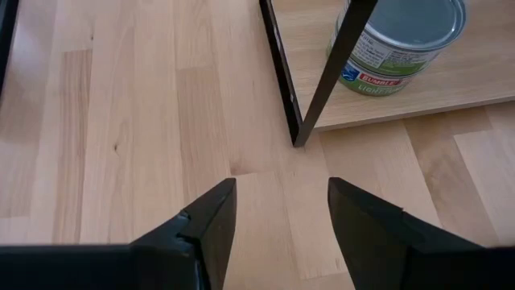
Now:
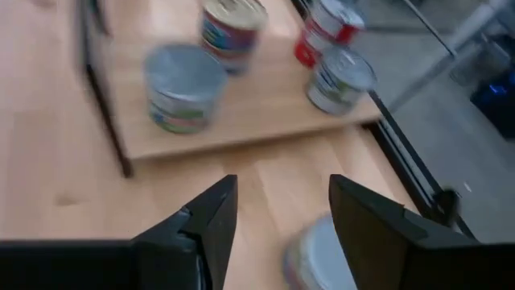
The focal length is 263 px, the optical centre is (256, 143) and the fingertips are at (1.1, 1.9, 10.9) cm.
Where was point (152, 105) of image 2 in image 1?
[348, 56]
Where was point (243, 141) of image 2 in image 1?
[456, 106]
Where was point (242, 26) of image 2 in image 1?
out of view
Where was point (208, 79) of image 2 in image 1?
[437, 16]
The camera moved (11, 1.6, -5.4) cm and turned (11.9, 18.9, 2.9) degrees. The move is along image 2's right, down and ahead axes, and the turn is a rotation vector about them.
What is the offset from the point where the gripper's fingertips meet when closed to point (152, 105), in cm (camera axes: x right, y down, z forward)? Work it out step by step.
Match in image 1: (348, 56)
Lens distortion: small
Corrected for the turn = (348, 56) rotated by (-11.9, -18.9, -2.9) degrees = (253, 115)
Shift in x = 253 - 152 = 101 px
Pixels from centre = 253 - 256 = -3 px
Depth = (focal length * move right - pixels from centre * move ahead) / shift = (263 * 11 - (-3) * (-5.4)) / 101 = (2893 - 16.2) / 101 = 2876.8 / 101 = 28.5 cm
Right of the camera ≈ -11.4 cm
Down from the camera ≈ -4.2 cm
From the fingertips = (right, down, depth) - fingertips = (-11.4, -4.2, 28.5) - (1.1, 1.9, 10.9) = (-12.5, -6.1, 17.6) cm
If I closed now, would that point be between the fingertips? no
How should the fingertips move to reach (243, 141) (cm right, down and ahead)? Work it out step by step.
Match in image 1: (456, 106)
Lens distortion: small
Corrected for the turn = (456, 106) rotated by (-11.9, -18.9, -2.9) degrees = (342, 156)
Shift in x = 342 - 243 = 99 px
Pixels from centre = 342 - 256 = 86 px
Depth = (focal length * move right - pixels from centre * move ahead) / shift = (263 * 11 - 86 * (-5.4)) / 99 = (2893 - (-464.4)) / 99 = 3357.4 / 99 = 33.9 cm
Right of the camera = (x - centre x) * depth / focal length = (243 - 256) * 33.9 / 263 = -1.7 cm
Down from the camera = (y - centre y) * depth / focal length = (141 - 143) * 33.9 / 263 = -0.3 cm
From the fingertips = (right, down, depth) - fingertips = (-1.7, -0.3, 33.9) - (1.1, 1.9, 10.9) = (-2.8, -2.2, 23.0) cm
If I closed now, would that point be between the fingertips? no
